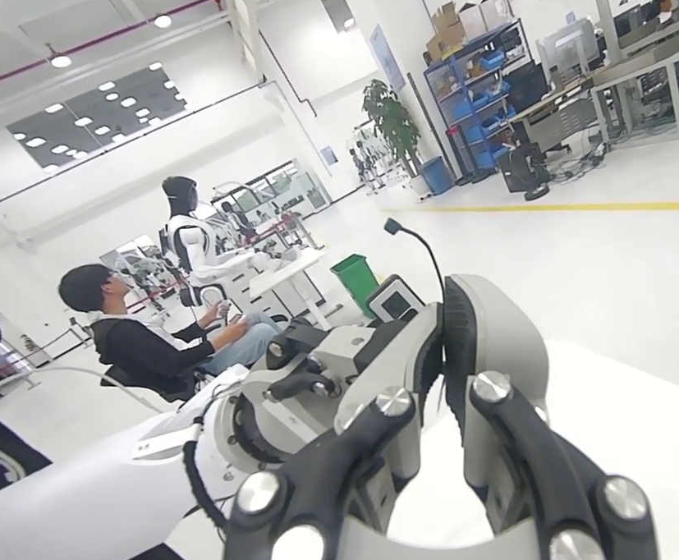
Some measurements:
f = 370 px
camera proximity point (66,183) vs point (662,355)	Point (662,355)
depth at point (249,539)	0.07 metres
point (11,248) vs point (298,269) nearer	Point (298,269)
